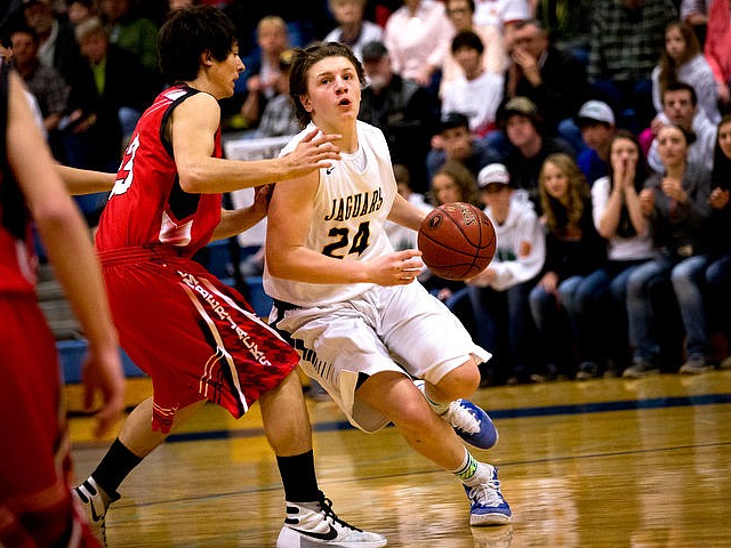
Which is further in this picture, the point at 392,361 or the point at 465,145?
the point at 465,145

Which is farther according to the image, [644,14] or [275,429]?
[644,14]

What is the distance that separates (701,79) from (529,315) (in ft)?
7.65

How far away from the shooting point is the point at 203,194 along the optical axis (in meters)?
7.91

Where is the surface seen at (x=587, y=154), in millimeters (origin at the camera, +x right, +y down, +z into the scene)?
(1710, -919, 17083)

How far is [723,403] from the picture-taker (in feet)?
39.8

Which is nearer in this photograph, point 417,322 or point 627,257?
point 417,322

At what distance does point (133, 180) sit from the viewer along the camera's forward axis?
7.80 metres

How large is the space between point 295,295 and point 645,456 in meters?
2.22

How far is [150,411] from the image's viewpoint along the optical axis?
859cm

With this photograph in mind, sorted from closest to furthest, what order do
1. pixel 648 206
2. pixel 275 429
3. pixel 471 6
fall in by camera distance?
pixel 275 429 < pixel 648 206 < pixel 471 6

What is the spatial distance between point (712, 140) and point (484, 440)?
7.68 meters

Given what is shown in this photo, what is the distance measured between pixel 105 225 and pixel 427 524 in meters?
1.63

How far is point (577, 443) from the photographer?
10.8 metres

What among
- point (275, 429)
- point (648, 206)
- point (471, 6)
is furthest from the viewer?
point (471, 6)

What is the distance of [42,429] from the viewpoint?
4598 mm

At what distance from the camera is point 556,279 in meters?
16.2

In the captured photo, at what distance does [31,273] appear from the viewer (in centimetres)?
475

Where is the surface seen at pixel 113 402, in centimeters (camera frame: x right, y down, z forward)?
(-52, 27, 462)

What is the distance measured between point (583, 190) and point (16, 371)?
1196 centimetres

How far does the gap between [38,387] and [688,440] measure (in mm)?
6139

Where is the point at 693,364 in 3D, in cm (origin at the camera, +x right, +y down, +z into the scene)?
(222, 61, 1499)

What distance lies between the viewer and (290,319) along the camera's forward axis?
329 inches
